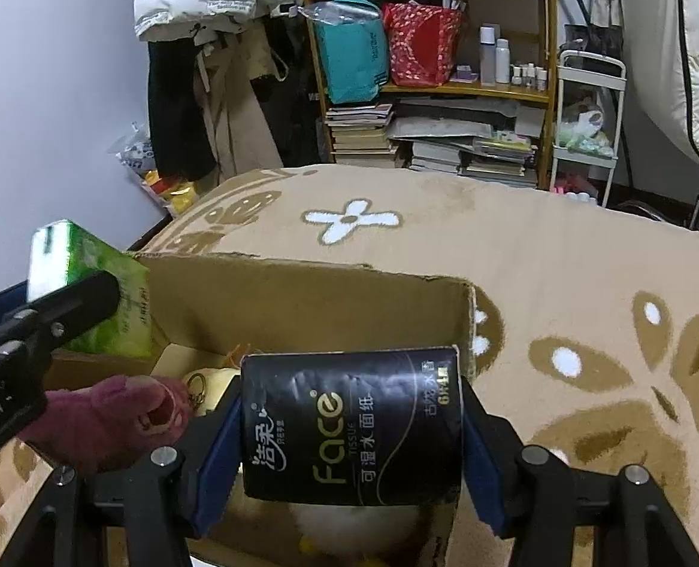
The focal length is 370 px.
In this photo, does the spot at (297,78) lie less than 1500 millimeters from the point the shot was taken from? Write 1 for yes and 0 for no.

1

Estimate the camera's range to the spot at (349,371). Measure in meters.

0.098 meters

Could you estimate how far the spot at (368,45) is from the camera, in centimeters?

84.4 centimeters

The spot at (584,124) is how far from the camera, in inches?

31.7 inches

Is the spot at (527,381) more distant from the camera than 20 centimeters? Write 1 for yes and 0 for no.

1

